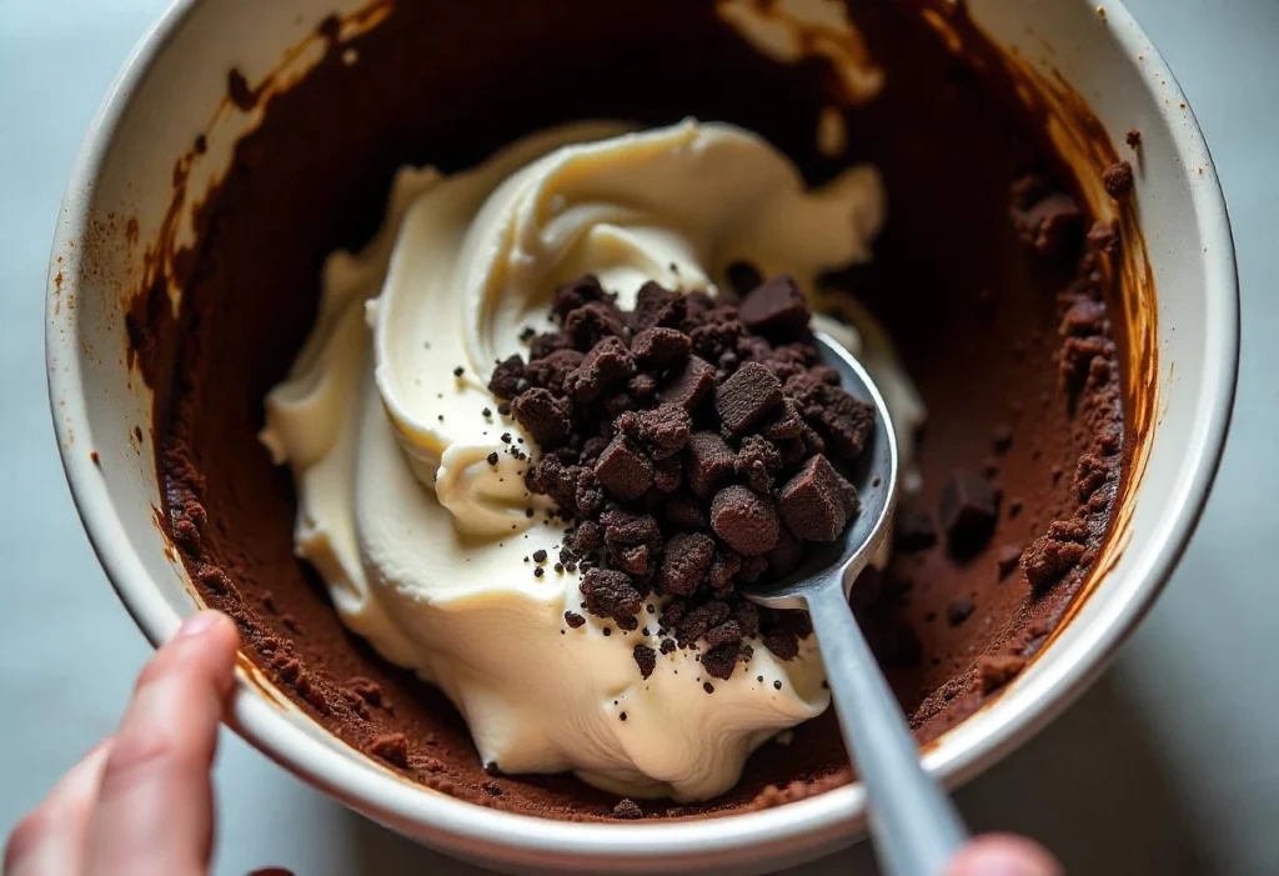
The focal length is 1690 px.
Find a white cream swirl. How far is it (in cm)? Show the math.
Pixel: (472, 510)
Edges: (502, 766), (570, 126)
Size in pixels = sqrt((570 - 502)**2 + (766 - 126)**2) = 644 px
Actual size ~ 12.5 cm
Depth = focal length * actual size / size in pixels = 1690 * 12.5 / 644 = 32.8 cm
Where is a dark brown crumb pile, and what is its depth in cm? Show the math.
Pixel: (690, 452)
Edges: (640, 291), (751, 652)
Size in pixels = sqrt((751 - 640)**2 + (652 - 291)**2) = 378 px
Actual size ~ 6.8 cm
Depth = focal length * actual size / size in pixels = 1690 * 6.8 / 378 = 30.4 cm
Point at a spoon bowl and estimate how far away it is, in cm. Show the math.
Pixel: (868, 495)
Edges: (802, 607), (873, 383)
Size in pixels = sqrt((873 - 802)**2 + (607 - 383)**2) = 235 px
Actual size ~ 4.4 cm
Depth = focal length * actual size / size in pixels = 1690 * 4.4 / 235 = 31.6 cm
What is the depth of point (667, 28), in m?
0.35
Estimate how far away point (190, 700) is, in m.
0.26
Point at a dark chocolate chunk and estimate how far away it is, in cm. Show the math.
Pixel: (813, 501)
Edges: (811, 457), (817, 540)
Size in pixels = sqrt((817 - 811)**2 + (540 - 457)**2) = 83 px
Actual size ~ 1.5 cm
Depth = focal length * actual size / size in pixels = 1690 * 1.5 / 83 = 30.5 cm
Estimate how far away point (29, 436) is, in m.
0.35
